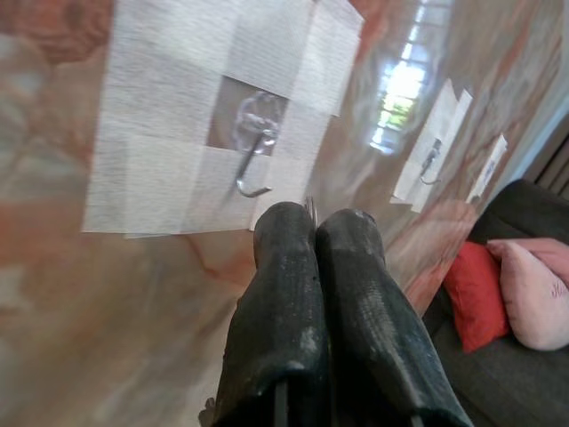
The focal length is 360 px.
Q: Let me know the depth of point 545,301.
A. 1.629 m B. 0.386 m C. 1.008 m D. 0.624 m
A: C.
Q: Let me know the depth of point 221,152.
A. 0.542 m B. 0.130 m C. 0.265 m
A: B.
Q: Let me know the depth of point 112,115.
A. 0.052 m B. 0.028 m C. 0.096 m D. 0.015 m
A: C.
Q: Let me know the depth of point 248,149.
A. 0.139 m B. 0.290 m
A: A.
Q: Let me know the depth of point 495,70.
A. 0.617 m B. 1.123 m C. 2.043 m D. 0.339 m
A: D.
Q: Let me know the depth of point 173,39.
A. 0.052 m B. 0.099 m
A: B.
